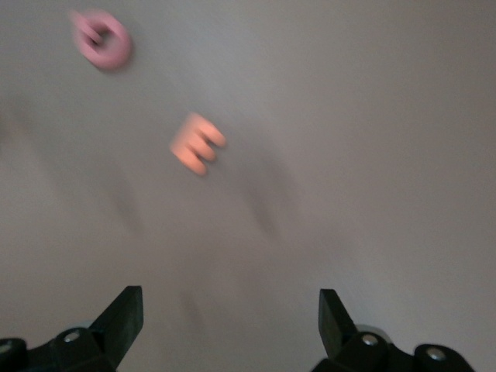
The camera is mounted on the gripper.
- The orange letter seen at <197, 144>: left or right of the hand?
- Confirmed: left.
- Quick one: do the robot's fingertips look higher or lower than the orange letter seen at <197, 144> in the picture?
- The robot's fingertips are lower in the picture.
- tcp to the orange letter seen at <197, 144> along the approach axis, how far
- About 0.052 metres.
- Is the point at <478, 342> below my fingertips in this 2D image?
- Yes.
